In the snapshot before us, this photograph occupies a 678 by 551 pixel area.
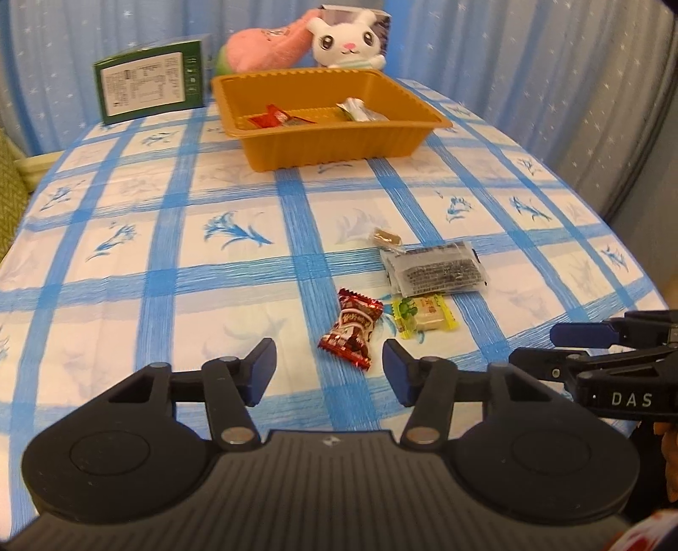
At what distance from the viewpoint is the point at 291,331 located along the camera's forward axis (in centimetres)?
20.4

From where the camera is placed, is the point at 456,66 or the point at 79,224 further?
the point at 456,66

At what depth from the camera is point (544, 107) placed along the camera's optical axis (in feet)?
2.530

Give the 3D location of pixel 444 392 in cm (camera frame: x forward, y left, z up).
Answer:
(7.7, -3.1, -3.4)

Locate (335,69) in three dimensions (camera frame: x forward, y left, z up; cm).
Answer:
(42.6, -0.8, 31.1)

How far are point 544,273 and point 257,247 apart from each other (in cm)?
27.6

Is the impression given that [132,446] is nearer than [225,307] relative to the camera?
Yes

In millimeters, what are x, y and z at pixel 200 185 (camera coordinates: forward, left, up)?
(308, 138, 88)

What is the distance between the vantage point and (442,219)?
0.304 metres

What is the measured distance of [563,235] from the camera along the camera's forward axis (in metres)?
0.315

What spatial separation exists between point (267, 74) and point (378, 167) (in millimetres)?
223

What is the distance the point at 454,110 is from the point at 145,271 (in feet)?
2.080

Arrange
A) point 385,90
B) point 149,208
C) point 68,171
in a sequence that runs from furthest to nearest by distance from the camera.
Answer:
point 385,90
point 68,171
point 149,208

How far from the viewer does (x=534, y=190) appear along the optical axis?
15.03 inches

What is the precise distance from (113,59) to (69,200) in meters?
0.284

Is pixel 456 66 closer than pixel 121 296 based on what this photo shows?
No

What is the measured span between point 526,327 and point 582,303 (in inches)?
3.73

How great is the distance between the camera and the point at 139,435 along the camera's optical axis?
5.2cm

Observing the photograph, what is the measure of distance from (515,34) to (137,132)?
0.939 metres

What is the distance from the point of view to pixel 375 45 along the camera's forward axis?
45.8cm

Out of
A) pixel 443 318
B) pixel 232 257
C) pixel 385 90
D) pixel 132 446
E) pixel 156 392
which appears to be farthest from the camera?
pixel 385 90

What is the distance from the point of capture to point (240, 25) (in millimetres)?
630

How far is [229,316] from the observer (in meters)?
0.206
